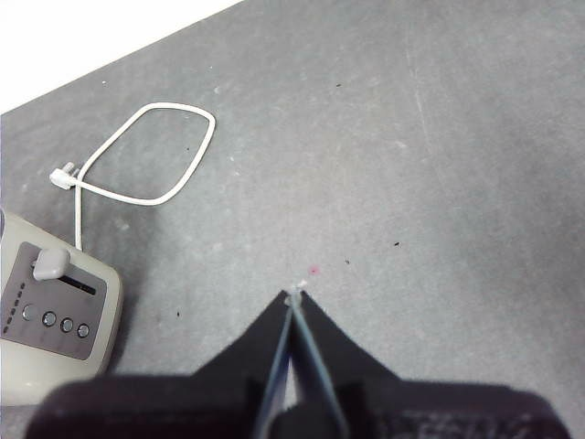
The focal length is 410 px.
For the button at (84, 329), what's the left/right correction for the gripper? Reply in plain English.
For the fingers to line up with the button at (84, 329), the hand should shift 8.1 inches left.
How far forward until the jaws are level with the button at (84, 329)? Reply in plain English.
The axial distance from the jaws to the button at (84, 329) is 8.6 inches.
